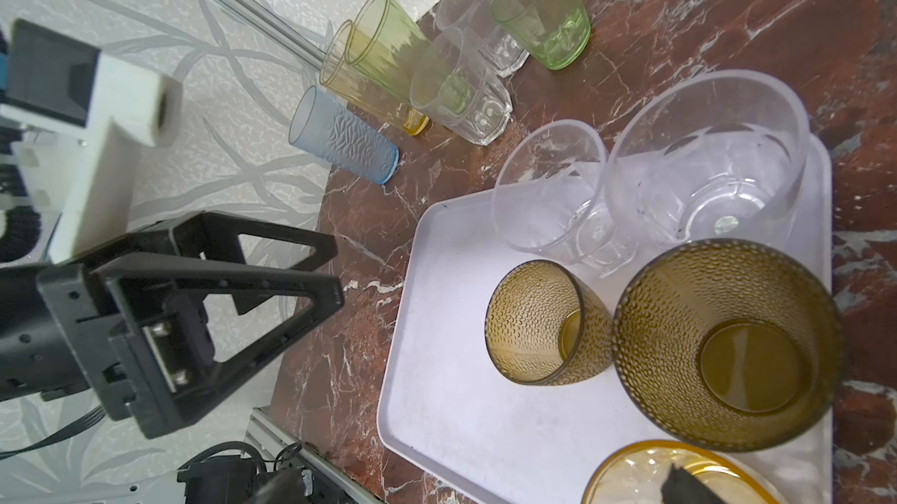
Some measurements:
sideways move to the adjacent light green tumbler at (x=548, y=33) = Right: 3 inches
forward gripper travel left to the tray at (x=516, y=443) = 6 inches
Up/down (gripper camera) from the tool axis to the adjacent light green tumbler at (x=548, y=33) = Up
remaining fingertip advance to the adjacent light green tumbler at (x=548, y=33) = 13 inches
